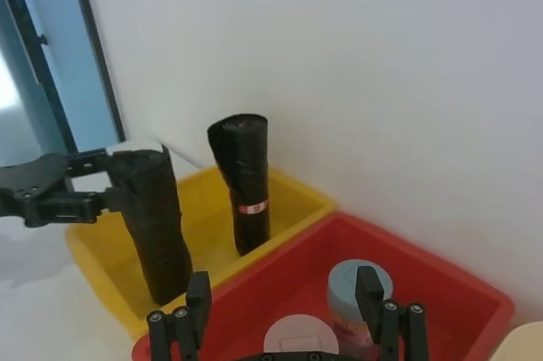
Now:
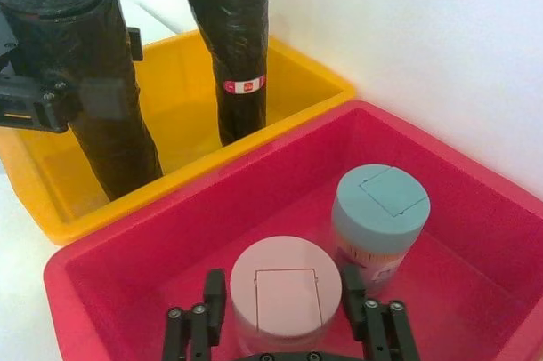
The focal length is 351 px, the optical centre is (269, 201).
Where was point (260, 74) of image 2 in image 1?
[264, 199]
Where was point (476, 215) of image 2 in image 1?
[432, 289]
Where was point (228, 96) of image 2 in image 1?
[242, 216]
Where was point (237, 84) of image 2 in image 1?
[248, 208]
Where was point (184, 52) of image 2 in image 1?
[203, 182]
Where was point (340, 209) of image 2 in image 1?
[332, 293]
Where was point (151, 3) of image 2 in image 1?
[167, 140]
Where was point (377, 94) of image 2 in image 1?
[350, 206]
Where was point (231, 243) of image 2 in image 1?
[253, 328]
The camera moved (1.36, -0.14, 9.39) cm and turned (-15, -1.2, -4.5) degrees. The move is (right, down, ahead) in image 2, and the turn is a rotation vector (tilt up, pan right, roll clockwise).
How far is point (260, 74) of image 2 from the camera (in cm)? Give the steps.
Same point in image 1: (264, 199)
Lens distortion: small
Corrected for the turn = (264, 199) rotated by (15, 1.2, 4.5) degrees = (275, 105)
Parallax in y = 105 - 74 = 31 px
Pixels from centre = 105 - 201 = -96 px
Depth = (focal length * move down - pixels from centre * move ahead) / parallax = (351 * (-0.14) - (-96) * 9.39) / 31 = (-49.14 - (-901.44)) / 31 = 852.3 / 31 = 27.5 cm
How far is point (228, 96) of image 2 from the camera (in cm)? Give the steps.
Same point in image 1: (242, 216)
Lens distortion: small
Corrected for the turn = (242, 216) rotated by (15, 1.2, 4.5) degrees = (251, 121)
Parallax in y = 121 - 96 = 25 px
Pixels from centre = 121 - 201 = -80 px
Depth = (focal length * move down - pixels from centre * move ahead) / parallax = (351 * (-0.14) - (-80) * 9.39) / 25 = (-49.14 - (-751.2)) / 25 = 702.06 / 25 = 28.1 cm
